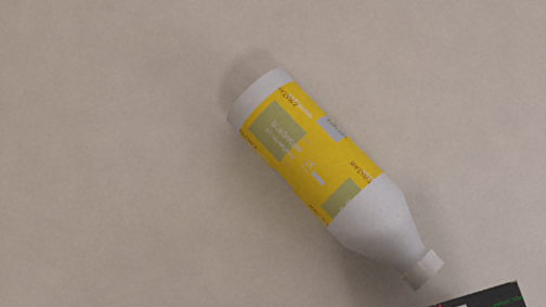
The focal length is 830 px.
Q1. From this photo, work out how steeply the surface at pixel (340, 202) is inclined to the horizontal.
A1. 30°

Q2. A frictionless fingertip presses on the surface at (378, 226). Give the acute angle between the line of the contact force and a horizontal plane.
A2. 62°

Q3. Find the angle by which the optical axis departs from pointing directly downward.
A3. 15°

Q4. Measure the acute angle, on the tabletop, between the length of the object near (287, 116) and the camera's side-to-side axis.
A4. 47°

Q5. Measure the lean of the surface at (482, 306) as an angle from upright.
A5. 90°

